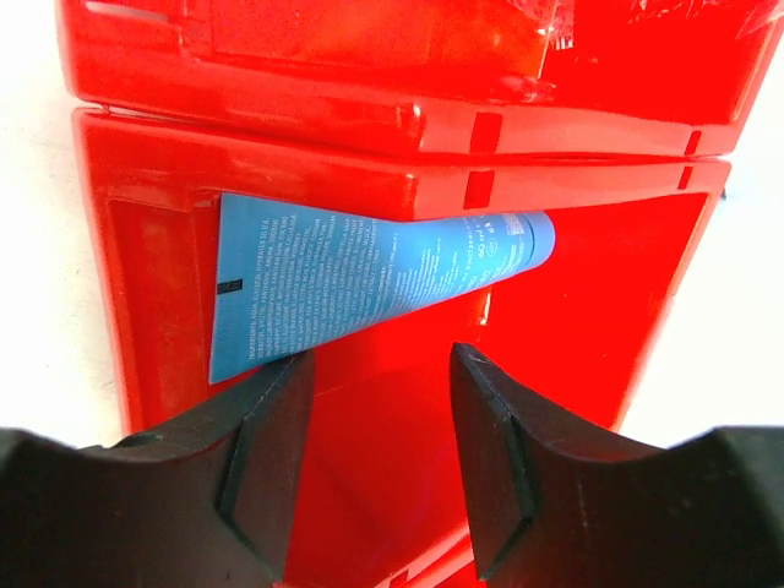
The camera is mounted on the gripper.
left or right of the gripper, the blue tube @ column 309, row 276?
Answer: left
